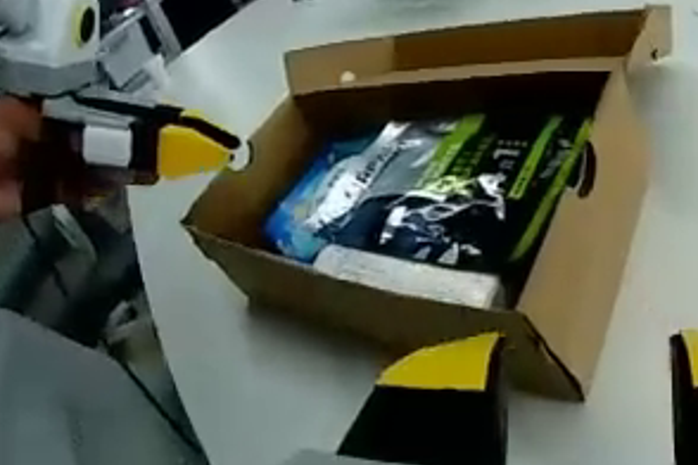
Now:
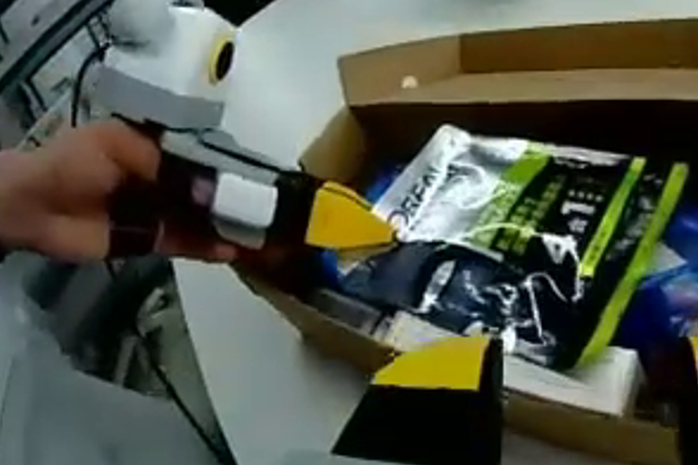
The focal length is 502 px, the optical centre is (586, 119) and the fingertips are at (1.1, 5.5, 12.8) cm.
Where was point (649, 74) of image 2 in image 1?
[552, 61]
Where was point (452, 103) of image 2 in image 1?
[374, 85]
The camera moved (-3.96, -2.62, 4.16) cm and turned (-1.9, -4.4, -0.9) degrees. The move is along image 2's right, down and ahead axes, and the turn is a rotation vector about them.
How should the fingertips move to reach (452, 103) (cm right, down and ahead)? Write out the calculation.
Match in image 1: (374, 85)
Lens distortion: noticeable, but triangulation still works here
With the camera's turn undone = (374, 85) rotated by (1.9, 4.4, 0.9) degrees = (418, 66)
Disparity in y = 66 - 103 = -37 px
Pixels from centre = 66 - 119 = -53 px
Depth = (focal length * move down - pixels from centre * move ahead) / disparity = (502 * (-2.62) - (-53) * 4.16) / (-37) = (-1315.24 - (-220.48)) / (-37) = -1094.76 / (-37) = 29.6 cm
Right of the camera ≈ -8.2 cm
Down from the camera ≈ -1.0 cm
Offset = (right, down, depth) - fingertips = (-8.2, -1.0, 29.6) - (1.1, 5.5, 12.8) = (-9.3, -6.5, 16.8) cm
If I closed now, would that point be between the fingertips? no
